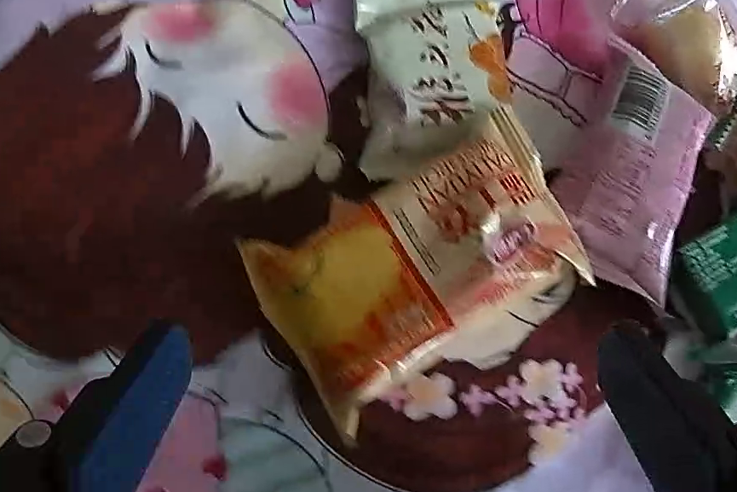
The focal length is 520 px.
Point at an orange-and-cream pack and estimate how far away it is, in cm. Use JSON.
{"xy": [371, 300], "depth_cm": 13.7}
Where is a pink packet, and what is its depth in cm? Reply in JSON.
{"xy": [622, 188], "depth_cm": 16.9}
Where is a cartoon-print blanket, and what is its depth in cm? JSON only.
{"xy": [111, 77], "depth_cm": 16.6}
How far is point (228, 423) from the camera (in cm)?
14.0
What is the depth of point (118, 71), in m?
0.167
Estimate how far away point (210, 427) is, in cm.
13.8
